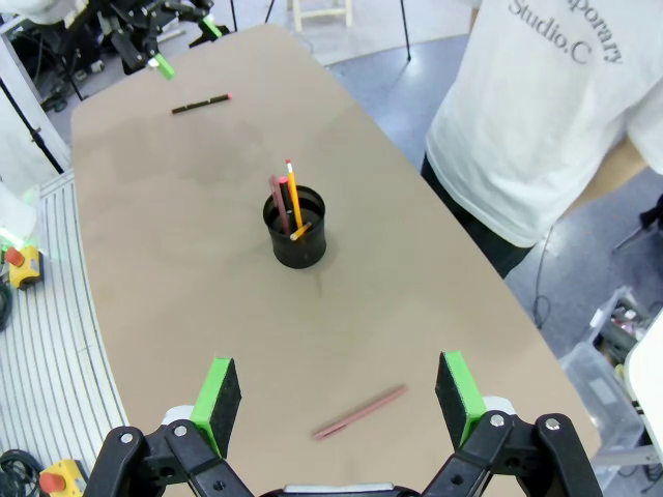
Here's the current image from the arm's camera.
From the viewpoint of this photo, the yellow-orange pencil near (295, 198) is 488mm away.
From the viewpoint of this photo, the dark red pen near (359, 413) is 462mm away.
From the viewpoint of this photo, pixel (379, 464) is 437mm away.
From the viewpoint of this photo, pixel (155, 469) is 95mm away.
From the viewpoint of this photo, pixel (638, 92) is 346mm away.
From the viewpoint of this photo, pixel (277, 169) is 647mm away.
